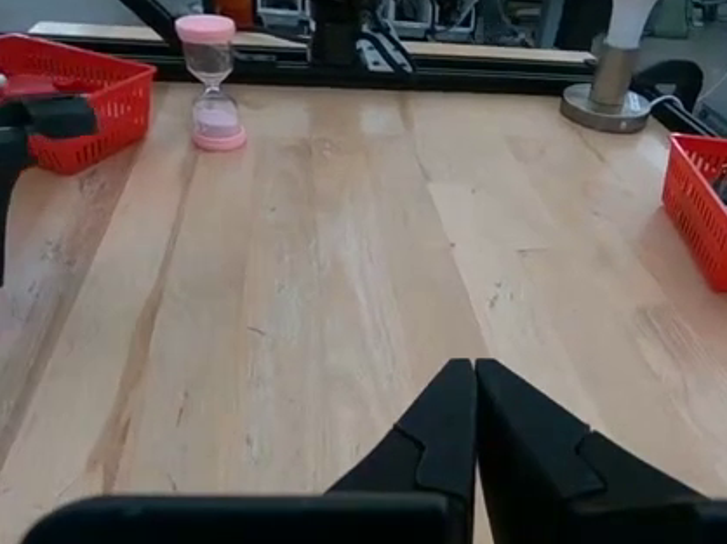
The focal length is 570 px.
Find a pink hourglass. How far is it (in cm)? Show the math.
Position in the image: (207, 30)
Opposite edges: (204, 15), (224, 149)
Size in the image = sqrt((224 - 204)**2 + (149 - 15)**2) = 135 px
Physical size ~ 10.3 cm
Depth = focal length * physical size / size in the image = 570 * 10.3 / 135 = 43.5 cm
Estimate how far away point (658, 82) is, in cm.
67.3
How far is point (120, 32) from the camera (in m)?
0.633
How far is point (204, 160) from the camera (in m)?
0.464
